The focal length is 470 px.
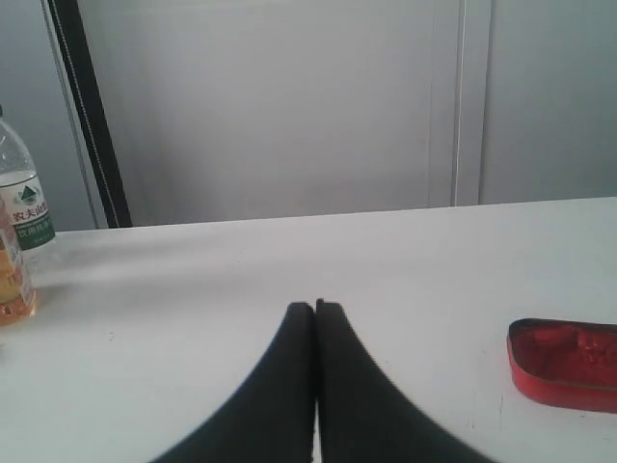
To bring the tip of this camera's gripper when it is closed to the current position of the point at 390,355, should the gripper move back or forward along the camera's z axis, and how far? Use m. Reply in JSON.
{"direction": "forward", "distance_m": 0.308}

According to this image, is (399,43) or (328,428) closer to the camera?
(328,428)

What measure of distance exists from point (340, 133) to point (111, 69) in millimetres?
486

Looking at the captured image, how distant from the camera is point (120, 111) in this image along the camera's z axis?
1007 millimetres

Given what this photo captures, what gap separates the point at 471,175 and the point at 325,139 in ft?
1.048

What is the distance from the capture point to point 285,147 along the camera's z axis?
3.318 ft

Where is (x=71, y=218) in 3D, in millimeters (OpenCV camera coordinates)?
(-509, 18, 1036)

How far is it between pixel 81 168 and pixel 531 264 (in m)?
0.864

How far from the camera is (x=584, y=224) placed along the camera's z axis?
0.649m

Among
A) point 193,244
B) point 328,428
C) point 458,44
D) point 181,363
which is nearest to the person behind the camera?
point 328,428

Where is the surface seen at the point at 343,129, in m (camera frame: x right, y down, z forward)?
(0.076, -0.167, 0.988)

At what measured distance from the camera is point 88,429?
37.5cm

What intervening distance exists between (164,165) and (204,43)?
0.276 m

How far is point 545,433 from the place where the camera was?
1.104ft

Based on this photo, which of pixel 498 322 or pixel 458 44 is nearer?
pixel 498 322

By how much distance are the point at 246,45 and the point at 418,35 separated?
334mm

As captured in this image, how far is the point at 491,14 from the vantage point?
89.0 centimetres

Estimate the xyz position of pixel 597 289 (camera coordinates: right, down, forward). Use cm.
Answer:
(30.1, 8.3, 49.7)

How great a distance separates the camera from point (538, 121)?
95.8 cm

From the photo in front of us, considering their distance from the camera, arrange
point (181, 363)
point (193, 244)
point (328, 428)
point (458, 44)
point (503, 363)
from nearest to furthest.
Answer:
point (328, 428), point (503, 363), point (181, 363), point (193, 244), point (458, 44)

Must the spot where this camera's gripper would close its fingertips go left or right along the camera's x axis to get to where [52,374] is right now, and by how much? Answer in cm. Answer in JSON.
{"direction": "left", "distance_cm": 23.5}

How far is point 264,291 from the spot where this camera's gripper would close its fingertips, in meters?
0.436

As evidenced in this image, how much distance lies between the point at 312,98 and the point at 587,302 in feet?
2.112

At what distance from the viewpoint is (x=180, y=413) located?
38.3 centimetres

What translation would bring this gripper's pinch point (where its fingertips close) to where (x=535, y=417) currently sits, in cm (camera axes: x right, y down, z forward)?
(16.6, 12.0, 23.1)

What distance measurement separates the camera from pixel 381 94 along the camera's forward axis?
37.63 inches
